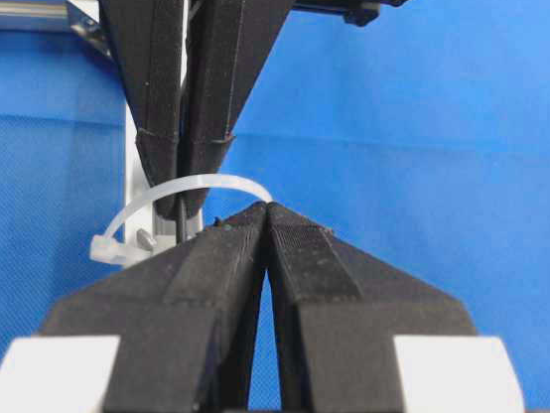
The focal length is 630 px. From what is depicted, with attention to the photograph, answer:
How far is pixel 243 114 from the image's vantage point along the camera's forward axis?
0.309 metres

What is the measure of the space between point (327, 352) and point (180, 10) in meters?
0.128

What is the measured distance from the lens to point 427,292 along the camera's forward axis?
3.23 inches

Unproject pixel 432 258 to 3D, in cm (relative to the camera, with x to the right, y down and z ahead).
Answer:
(6.9, 2.3, 27.9)

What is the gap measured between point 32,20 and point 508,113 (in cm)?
25.5

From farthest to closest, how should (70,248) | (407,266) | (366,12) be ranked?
(407,266) > (70,248) > (366,12)

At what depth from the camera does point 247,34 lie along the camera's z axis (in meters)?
0.179

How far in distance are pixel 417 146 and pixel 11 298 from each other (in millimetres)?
201

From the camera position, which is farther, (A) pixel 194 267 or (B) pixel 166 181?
(B) pixel 166 181

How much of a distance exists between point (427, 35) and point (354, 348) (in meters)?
0.338

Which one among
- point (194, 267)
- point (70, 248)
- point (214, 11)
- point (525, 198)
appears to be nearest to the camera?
point (194, 267)

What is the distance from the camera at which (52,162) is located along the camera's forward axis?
27.0cm

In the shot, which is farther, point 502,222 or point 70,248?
point 502,222

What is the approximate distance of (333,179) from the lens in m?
0.295

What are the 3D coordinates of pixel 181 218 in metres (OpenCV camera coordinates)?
(-0.028, 0.004, 0.190)

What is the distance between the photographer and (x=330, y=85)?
333 millimetres

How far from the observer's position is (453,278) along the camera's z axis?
0.899ft

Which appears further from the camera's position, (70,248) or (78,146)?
(78,146)

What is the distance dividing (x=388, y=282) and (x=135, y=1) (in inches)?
4.59

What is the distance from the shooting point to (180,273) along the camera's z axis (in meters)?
0.092

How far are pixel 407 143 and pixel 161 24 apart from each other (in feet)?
0.582

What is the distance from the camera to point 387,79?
0.344 metres

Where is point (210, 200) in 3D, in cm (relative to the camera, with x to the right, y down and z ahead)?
(-2.8, -0.3, 27.4)
